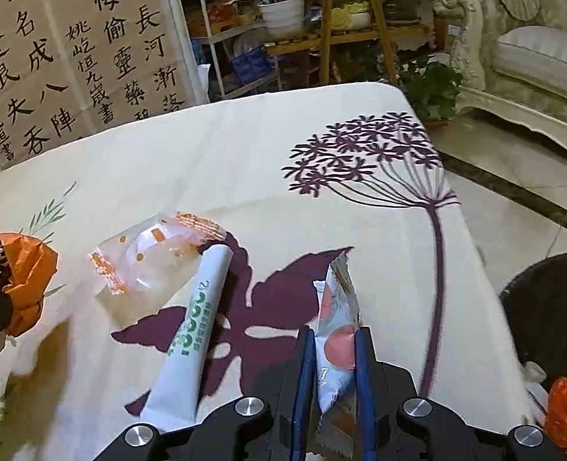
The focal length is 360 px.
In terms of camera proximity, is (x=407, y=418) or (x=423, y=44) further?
(x=423, y=44)

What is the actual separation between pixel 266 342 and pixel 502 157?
4.589 feet

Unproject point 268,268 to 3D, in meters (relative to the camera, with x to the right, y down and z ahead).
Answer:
(-0.008, 0.020, 0.186)

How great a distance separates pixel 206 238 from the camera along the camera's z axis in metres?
0.205

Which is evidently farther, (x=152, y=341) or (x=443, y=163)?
(x=443, y=163)

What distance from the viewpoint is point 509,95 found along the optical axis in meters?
1.168

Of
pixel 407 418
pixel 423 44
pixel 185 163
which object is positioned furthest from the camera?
pixel 423 44

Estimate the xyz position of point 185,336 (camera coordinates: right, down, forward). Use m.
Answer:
(-0.044, 0.046, 0.150)

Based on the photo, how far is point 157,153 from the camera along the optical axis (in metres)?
0.315

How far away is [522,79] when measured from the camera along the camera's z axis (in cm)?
107.1

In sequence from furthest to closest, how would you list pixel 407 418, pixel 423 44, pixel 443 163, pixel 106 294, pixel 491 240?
1. pixel 423 44
2. pixel 443 163
3. pixel 491 240
4. pixel 106 294
5. pixel 407 418

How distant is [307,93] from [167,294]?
9.89 inches

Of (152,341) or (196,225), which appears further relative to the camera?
(196,225)

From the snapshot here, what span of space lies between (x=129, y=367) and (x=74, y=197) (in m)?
0.209

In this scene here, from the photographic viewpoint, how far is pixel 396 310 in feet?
0.492

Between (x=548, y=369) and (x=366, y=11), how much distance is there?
1.131 m

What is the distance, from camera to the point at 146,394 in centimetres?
14.5

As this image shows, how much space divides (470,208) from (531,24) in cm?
103.3

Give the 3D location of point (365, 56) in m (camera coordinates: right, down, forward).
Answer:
(0.275, -0.631, 1.165)

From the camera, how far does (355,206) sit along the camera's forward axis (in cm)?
20.5

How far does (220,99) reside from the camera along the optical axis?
1.278 meters

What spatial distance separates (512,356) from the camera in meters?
0.120

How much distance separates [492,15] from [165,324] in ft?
4.938
